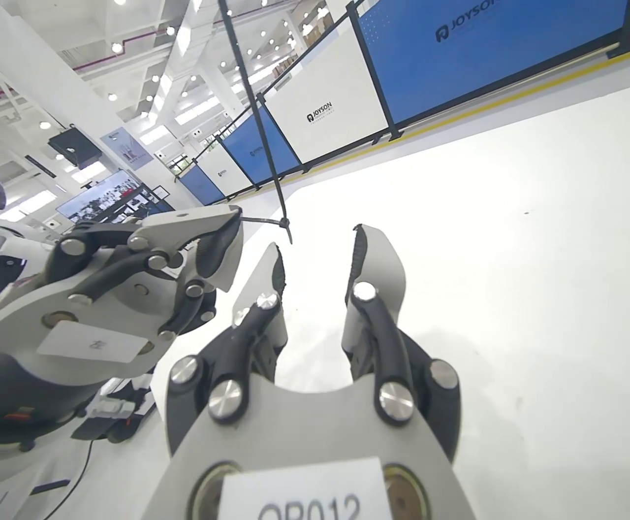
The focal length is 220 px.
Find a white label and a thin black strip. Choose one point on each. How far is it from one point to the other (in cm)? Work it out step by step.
White label: at (348, 490), depth ≈ 4.2 cm
Thin black strip: at (368, 60), depth ≈ 196.5 cm
Difference across the image ≈ 176.1 cm
Depth difference = 196.5 - 4.2 = 192.3 cm
Total distance = √(difference across the image² + depth difference²) = √(176.1² + 192.3²) = 260.7 cm
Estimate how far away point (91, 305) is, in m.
0.102
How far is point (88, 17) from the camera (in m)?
3.445
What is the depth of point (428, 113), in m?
2.032
